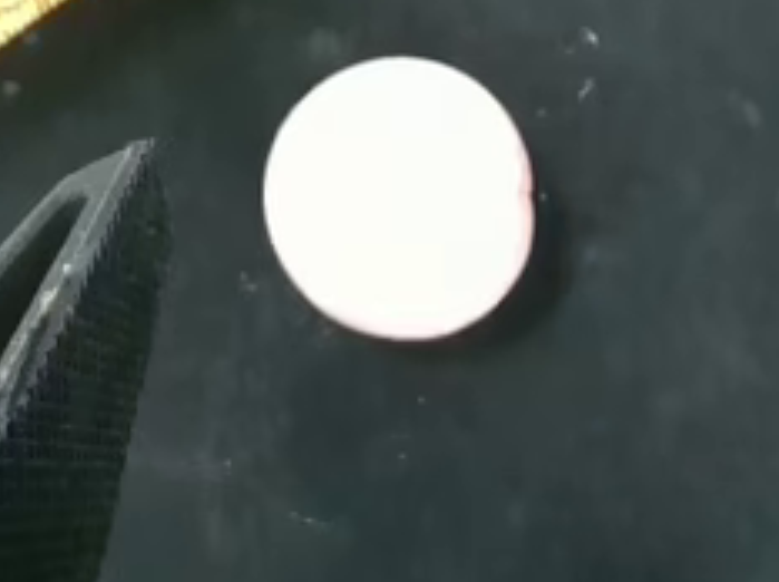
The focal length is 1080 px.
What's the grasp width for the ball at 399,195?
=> 6.5 cm
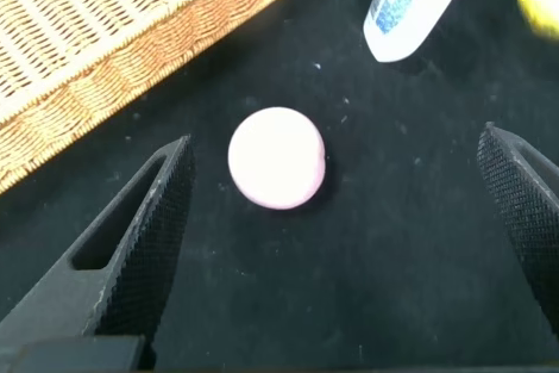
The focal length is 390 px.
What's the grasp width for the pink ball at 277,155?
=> 6.4 cm
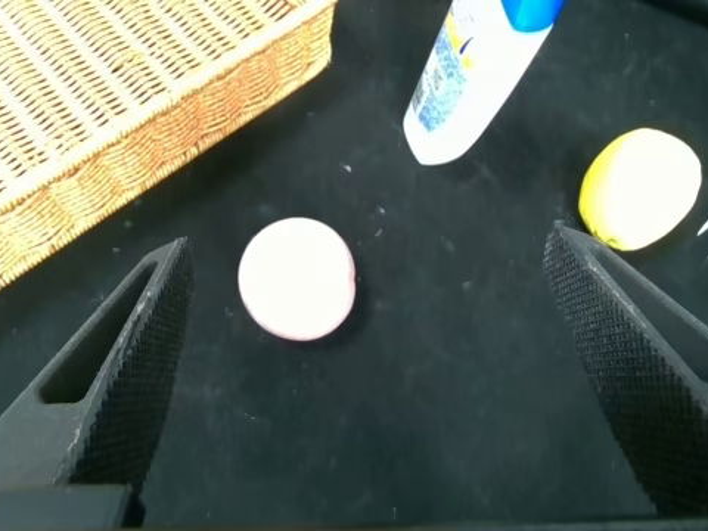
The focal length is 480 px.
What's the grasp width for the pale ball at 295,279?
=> 6.5 cm
